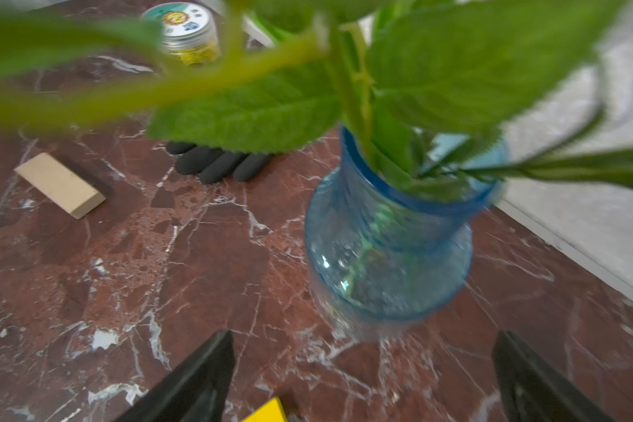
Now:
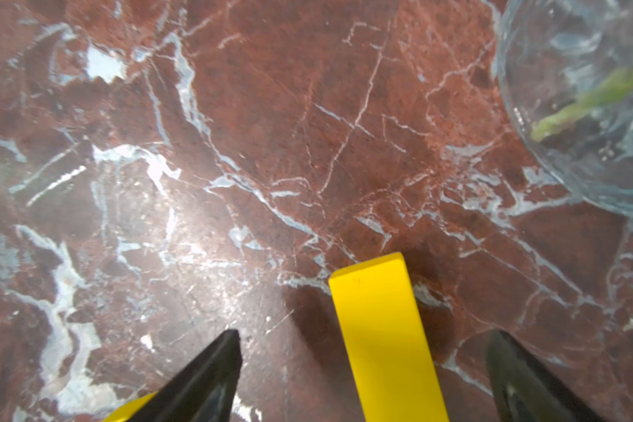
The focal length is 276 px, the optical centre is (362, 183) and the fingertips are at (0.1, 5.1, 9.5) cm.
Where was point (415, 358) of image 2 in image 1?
out of view
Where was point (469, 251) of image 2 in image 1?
[313, 384]
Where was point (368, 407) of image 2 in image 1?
out of view
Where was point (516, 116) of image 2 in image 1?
[324, 308]
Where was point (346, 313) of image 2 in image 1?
out of view
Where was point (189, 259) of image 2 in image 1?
out of view
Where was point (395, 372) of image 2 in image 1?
out of view
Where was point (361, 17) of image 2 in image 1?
[249, 281]
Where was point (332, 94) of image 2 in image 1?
[237, 321]
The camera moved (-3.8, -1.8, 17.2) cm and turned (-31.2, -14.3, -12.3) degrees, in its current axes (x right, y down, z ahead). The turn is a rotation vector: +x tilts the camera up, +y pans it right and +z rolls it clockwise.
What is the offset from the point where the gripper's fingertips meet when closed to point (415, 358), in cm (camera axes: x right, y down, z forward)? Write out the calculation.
Same point in image 1: out of view, so can't triangulate
Depth ≈ 10.4 cm
Right of the camera ≈ 2.0 cm
Down from the camera ≈ 6.1 cm
Offset = (right, down, depth) - fingertips = (2.0, 6.1, 10.4) - (0.1, 5.1, 9.5) = (1.9, 1.0, 0.9) cm
Would closing now pinch that exact spot? maybe
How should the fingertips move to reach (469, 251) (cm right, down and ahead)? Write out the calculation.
Same point in image 1: (313, 384)
Lens distortion: small
Corrected for the turn = (313, 384) rotated by (31.2, 14.3, 12.3) degrees = (367, 200)
Disparity in x = 367 - 469 = -102 px
Pixels from centre = 367 - 362 = 5 px
Depth = (focal length * move right - pixels from centre * move ahead) / disparity = (276 * (-3.8) - 5 * 17.2) / (-102) = (-1048.8 - 86) / (-102) = -1134.8 / (-102) = 11.1 cm
Right of the camera ≈ 4.3 cm
Down from the camera ≈ 2.6 cm
Offset = (right, down, depth) - fingertips = (4.3, 2.6, 11.1) - (0.1, 5.1, 9.5) = (4.2, -2.5, 1.6) cm
Would closing now pinch that exact spot? no
